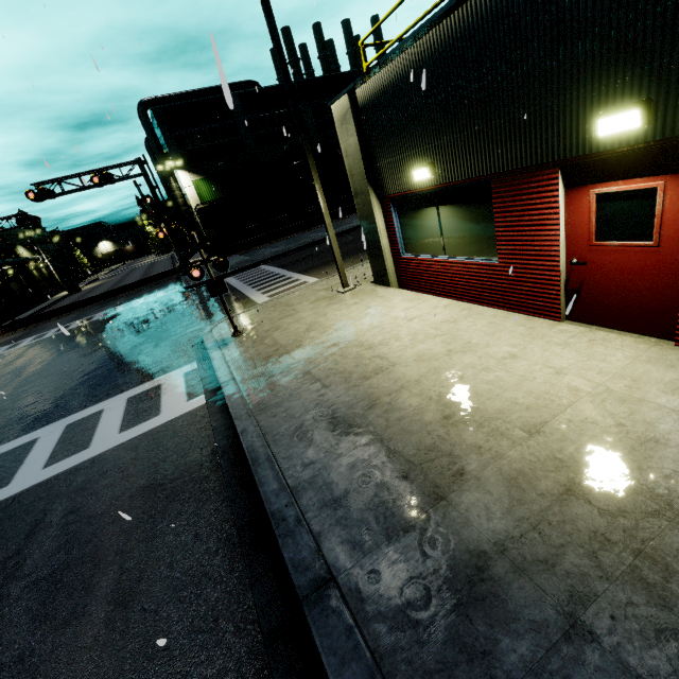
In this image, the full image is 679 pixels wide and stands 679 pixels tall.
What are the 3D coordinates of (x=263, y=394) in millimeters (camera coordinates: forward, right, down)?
(6289, -1405, 1012)

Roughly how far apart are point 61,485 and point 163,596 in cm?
387

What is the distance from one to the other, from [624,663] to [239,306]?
14.0 metres

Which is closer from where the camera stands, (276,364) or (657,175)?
(657,175)

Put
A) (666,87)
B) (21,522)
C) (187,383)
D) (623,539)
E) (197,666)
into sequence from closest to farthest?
(623,539) → (197,666) → (666,87) → (21,522) → (187,383)

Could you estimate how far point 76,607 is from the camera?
3.71 m

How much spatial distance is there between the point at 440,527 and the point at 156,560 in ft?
10.8

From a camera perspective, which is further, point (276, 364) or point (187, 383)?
point (187, 383)

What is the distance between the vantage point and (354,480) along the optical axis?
388 centimetres

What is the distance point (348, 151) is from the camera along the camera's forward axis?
888 centimetres

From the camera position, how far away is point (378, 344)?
6.82m

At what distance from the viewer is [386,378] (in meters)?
5.61

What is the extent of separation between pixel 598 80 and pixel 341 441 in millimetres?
5463

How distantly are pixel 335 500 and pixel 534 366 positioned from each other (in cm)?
331

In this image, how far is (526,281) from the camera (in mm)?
6094

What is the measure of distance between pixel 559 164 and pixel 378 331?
4.13 m

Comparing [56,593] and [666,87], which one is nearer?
[666,87]

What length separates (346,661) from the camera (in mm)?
2406

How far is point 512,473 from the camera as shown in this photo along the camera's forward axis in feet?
11.1

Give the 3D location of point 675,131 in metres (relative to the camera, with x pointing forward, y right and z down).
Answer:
(3.70, 3.66, -2.27)

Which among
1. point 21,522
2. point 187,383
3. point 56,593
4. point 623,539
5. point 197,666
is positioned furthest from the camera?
point 187,383

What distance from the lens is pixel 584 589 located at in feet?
7.93

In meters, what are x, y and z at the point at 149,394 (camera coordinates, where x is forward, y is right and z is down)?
(8.48, -4.76, 1.37)
